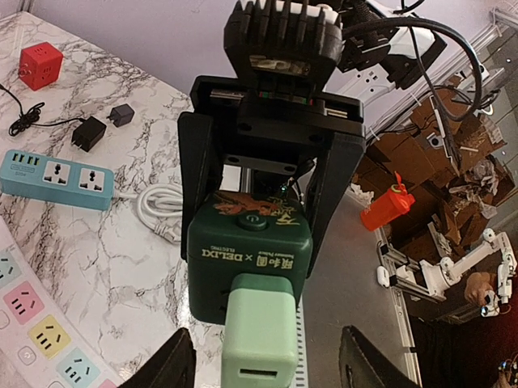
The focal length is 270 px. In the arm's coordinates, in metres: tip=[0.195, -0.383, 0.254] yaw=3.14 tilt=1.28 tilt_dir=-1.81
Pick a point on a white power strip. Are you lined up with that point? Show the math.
White power strip: pixel (61, 353)
Where the gripper would land if lowered vertically: (266, 341)
Offset right in the image ≈ -0.079 m
Offset up in the image ≈ -0.004 m
Image right, in the arm's axes = (cos(yaw), sin(yaw)) = (cos(3.14), sin(3.14)) = (-1.000, 0.002)
Image up, in the arm's axes = (-sin(yaw), cos(yaw)) = (-0.002, -1.000)
Move = offset right × image right + offset up × image up = -0.079 × (-1.000, 0.002) + (-0.004) × (-0.002, -1.000) = (0.079, 0.004) m
Target = tip + move = (0.195, -0.383) + (0.079, 0.004) = (0.274, -0.379) m
Distance to move = √(0.079² + 0.004²) = 0.079 m
Lined up (within 0.02 m)? 0.079 ≥ 0.02, so no
